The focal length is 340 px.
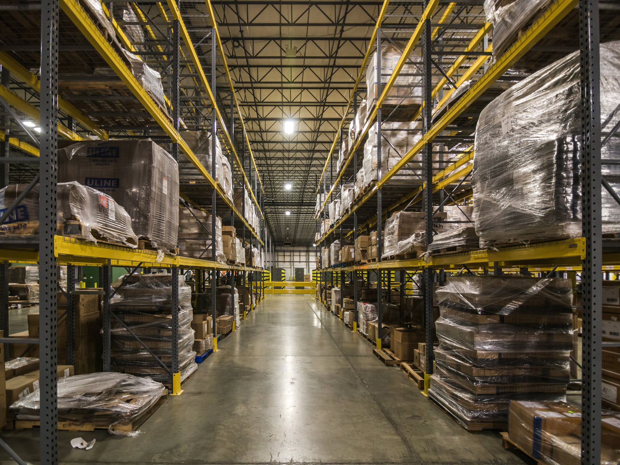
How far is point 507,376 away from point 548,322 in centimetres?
71

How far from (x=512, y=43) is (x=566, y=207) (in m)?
1.86

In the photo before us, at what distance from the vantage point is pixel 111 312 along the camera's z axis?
4531mm

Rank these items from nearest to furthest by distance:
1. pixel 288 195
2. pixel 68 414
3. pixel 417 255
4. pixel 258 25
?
pixel 68 414
pixel 417 255
pixel 258 25
pixel 288 195

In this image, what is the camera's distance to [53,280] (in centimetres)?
219

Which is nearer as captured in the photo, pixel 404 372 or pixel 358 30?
pixel 404 372

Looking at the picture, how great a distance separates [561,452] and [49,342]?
12.3ft

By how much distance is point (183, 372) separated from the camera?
505cm

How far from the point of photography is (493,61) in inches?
150

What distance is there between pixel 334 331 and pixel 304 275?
19754 mm

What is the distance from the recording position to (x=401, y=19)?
10.6 m

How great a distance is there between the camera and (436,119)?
5609mm

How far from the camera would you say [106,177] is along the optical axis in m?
3.71

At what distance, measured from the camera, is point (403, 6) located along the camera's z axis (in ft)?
33.7

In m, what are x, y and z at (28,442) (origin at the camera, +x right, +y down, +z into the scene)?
(-2.74, 2.05, 3.21)

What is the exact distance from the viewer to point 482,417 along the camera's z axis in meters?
3.60

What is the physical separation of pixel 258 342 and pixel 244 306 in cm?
463

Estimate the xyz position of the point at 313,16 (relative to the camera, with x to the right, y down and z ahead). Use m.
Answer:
(0.10, -6.61, 10.66)

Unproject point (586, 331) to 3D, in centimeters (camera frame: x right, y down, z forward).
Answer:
(170, 61, 219)

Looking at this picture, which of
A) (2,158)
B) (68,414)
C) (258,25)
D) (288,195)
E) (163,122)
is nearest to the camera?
(2,158)

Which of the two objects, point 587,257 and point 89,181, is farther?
point 89,181

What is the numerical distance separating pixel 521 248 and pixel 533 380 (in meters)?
1.61

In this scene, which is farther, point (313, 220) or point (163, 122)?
point (313, 220)
